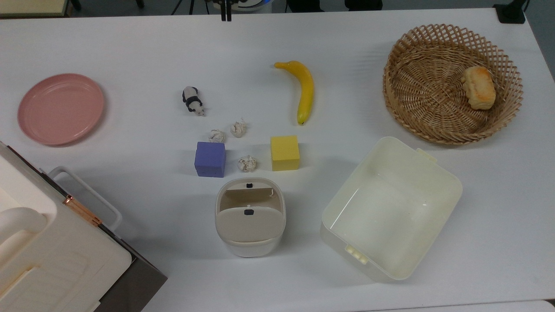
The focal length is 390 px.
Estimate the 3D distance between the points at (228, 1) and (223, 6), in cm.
1.3
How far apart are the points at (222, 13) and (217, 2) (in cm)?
2.5
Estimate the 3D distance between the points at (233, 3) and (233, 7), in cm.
1.4
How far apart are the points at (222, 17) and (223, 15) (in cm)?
0.4
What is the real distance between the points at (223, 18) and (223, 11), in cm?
1.7
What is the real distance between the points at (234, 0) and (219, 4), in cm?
2.6
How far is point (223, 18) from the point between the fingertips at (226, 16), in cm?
1.3
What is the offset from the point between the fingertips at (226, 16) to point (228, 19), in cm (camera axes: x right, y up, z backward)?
0.5, -0.8, 0.9
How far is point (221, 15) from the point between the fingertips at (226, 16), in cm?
1.3
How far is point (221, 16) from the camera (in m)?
0.642
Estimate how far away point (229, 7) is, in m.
0.625
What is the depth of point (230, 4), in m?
0.618
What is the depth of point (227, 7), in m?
0.625
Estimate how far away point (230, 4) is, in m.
0.619
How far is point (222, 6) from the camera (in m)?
0.623
